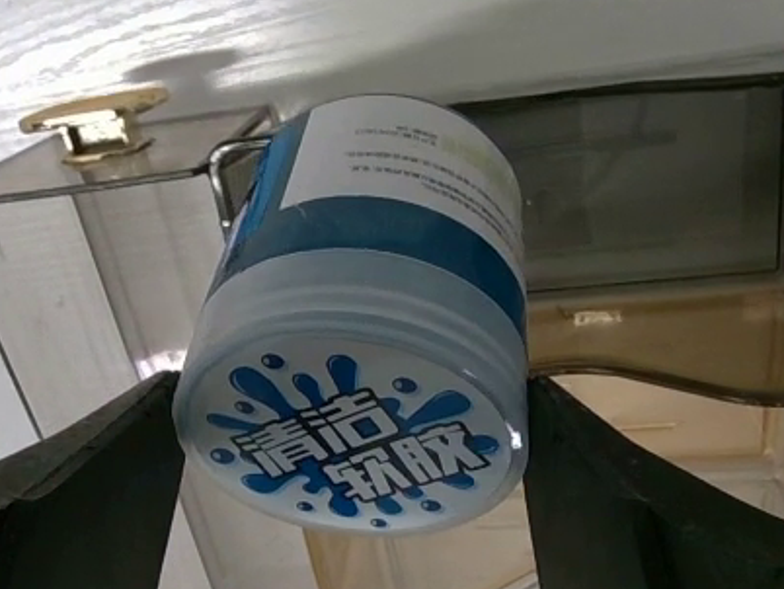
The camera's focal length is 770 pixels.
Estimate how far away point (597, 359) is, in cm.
22.7
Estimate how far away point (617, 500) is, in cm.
8.6
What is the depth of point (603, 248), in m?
0.248
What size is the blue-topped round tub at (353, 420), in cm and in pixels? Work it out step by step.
True size ≈ 8.6 cm
Opposite edges: (351, 98), (351, 531)
Size in the image = 531 − 98 = 433 px
